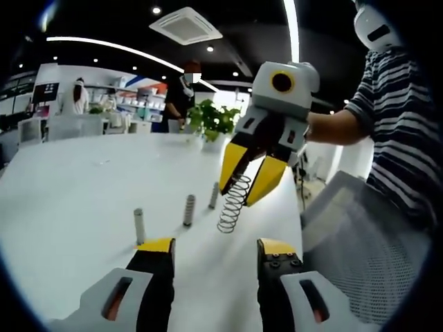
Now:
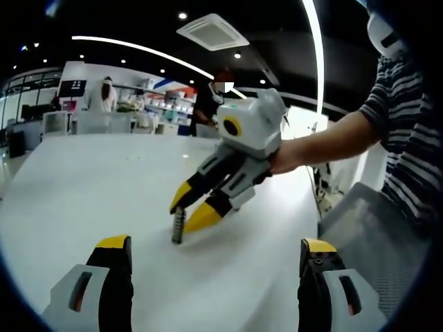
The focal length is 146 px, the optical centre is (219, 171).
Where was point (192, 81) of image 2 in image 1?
[164, 77]
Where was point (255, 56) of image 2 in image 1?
[228, 49]
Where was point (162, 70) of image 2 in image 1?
[134, 68]
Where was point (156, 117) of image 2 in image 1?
[129, 116]
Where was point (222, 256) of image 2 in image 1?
[201, 262]
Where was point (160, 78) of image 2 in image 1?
[133, 75]
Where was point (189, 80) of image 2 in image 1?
[161, 76]
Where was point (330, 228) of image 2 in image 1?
[314, 219]
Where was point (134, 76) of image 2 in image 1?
[106, 75]
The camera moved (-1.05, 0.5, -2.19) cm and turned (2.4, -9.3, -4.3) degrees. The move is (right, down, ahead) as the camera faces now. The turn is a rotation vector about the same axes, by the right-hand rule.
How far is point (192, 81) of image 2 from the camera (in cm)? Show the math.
Same point in image 1: (164, 77)
Lens distortion: too large to triangulate
Estimated depth ≈ 468.5 cm
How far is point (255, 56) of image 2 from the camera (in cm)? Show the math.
Same point in image 1: (228, 49)
Lens distortion: too large to triangulate
Estimated depth ≈ 263.2 cm
